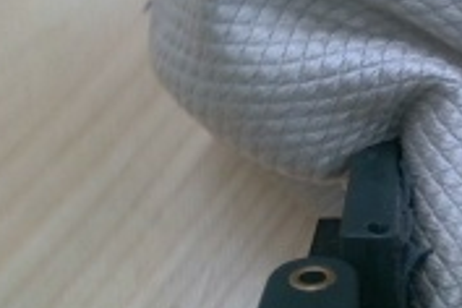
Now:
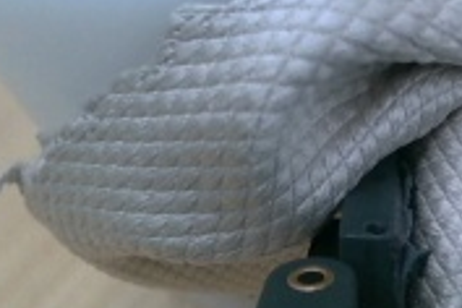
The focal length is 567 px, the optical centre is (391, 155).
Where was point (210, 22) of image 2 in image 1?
out of view
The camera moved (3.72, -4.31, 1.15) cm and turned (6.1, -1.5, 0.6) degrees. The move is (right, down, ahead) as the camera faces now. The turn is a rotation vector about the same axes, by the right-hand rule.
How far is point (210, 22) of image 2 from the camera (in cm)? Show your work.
Match in image 1: out of view, so can't triangulate
Estimated depth: about 7.1 cm
